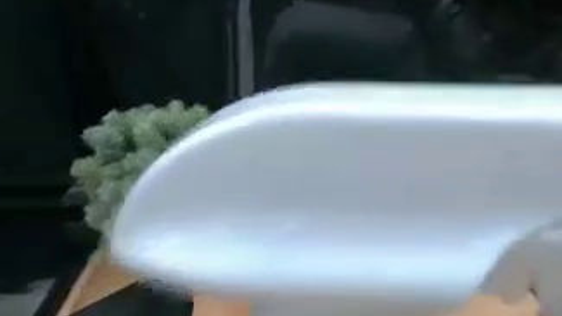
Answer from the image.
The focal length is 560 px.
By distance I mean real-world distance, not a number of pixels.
straight-line distance point [52, 92] to point [31, 57]:
37 millimetres
point [210, 285] observed depth:
81 millimetres
point [31, 57] behind point [170, 315] (depth):
477 millimetres
camera-to-point [52, 92] distance:
586 millimetres
measured depth of point [427, 178]:
77 millimetres
estimated depth of point [197, 194]:
79 millimetres
real distance point [170, 315] to point [197, 194]:
29 millimetres
